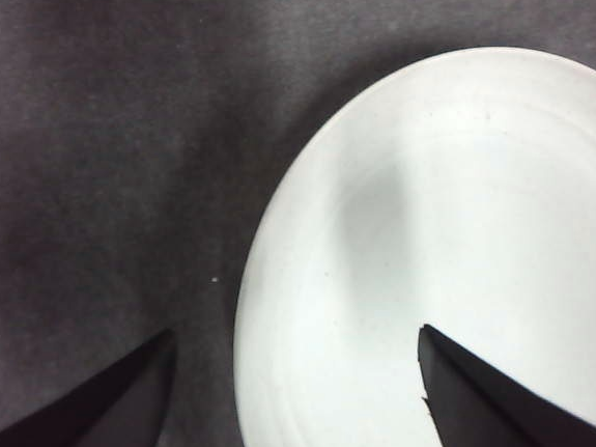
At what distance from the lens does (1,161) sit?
0.156 metres

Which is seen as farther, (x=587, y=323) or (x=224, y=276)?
(x=587, y=323)

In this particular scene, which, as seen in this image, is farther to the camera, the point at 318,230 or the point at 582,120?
the point at 582,120

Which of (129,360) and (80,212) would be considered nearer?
(129,360)

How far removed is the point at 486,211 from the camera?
7.64 inches

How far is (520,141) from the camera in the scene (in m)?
0.195

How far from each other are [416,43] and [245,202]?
0.316 ft

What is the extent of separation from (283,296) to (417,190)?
0.232 ft

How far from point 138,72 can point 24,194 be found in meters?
0.057

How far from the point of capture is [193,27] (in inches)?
6.83

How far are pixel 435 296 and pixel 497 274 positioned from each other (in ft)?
0.093

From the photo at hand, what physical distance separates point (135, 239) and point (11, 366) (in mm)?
56

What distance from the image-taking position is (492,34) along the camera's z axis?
201 mm

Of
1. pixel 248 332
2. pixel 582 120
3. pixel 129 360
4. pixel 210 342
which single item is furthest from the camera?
pixel 582 120

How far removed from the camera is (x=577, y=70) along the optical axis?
0.180m

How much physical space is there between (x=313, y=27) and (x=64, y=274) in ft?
0.419

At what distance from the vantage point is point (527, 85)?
18.0cm

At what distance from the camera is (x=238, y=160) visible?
0.571 ft

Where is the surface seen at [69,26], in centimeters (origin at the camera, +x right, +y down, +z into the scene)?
(-7.9, -6.8, 16.4)

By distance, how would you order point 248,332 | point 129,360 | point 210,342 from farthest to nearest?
point 210,342 → point 248,332 → point 129,360

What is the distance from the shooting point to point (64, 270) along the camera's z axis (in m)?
0.158

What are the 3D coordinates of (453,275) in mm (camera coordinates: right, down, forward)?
(62, 21, 189)

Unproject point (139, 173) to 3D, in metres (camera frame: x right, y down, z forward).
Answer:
(-0.056, -0.017, 0.166)
